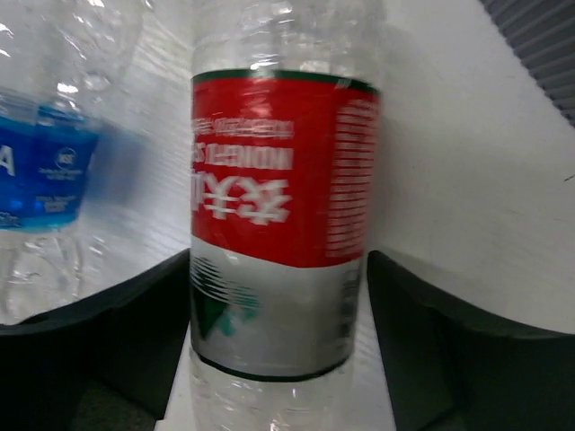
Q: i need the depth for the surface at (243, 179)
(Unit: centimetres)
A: 8.9
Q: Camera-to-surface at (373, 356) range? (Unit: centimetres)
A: 16.7
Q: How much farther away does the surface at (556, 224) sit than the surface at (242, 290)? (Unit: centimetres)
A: 5.3
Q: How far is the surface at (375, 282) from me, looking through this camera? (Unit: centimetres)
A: 13.4
